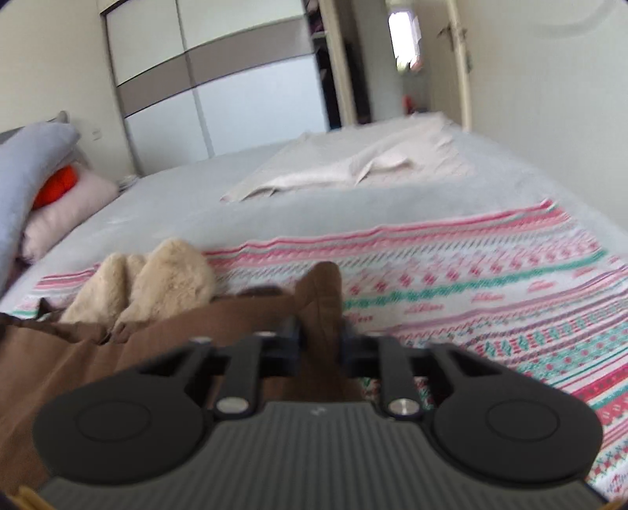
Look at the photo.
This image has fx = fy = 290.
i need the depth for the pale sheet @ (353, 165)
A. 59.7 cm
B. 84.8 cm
A
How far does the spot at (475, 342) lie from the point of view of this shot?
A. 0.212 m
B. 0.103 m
A
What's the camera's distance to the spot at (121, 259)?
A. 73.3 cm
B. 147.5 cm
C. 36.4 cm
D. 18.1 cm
C
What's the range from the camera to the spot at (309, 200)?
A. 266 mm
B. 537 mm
B
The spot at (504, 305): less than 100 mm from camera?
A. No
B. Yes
A
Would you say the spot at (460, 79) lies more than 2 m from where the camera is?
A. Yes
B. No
B
